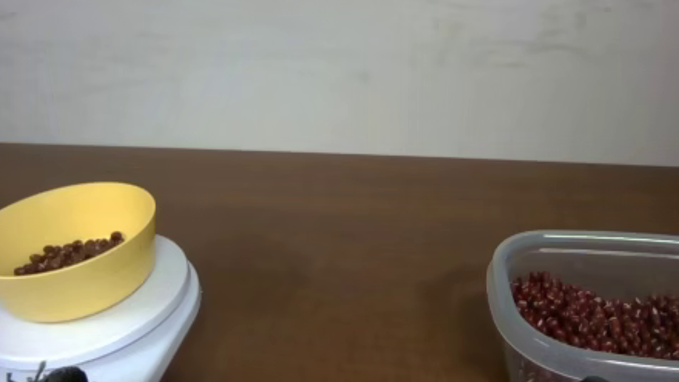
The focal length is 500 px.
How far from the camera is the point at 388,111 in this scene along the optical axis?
23.83 inches

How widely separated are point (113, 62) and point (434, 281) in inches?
19.31

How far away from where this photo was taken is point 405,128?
612mm

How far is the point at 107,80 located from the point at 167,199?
0.214 metres

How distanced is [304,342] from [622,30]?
46.0 cm

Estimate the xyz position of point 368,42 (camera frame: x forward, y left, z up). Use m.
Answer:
(0.574, -0.033, 0.167)

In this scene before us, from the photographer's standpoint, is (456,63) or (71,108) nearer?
(456,63)

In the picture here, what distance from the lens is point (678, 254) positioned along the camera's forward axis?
1.006ft

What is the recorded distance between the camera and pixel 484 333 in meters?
0.346

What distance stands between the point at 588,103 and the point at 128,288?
0.509m

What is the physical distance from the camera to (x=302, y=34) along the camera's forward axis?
58.2cm

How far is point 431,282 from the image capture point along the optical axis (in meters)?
0.398

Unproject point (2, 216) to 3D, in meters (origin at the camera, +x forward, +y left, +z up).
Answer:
(0.344, 0.236, -0.018)

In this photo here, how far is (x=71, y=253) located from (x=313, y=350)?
7.54 inches

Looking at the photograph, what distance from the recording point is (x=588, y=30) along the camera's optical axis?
0.533m

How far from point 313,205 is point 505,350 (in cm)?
28.7

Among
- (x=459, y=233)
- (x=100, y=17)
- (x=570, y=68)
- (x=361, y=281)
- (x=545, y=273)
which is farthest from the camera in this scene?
(x=100, y=17)

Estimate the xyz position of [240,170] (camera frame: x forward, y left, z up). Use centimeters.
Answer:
(60.3, 11.8, 2.4)

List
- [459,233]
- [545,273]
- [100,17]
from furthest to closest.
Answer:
[100,17]
[459,233]
[545,273]

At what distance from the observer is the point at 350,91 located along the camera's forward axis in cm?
60.2

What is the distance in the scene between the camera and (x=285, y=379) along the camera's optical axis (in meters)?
0.313

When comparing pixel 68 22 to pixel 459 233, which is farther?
pixel 68 22

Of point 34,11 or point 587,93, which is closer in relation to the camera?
point 587,93
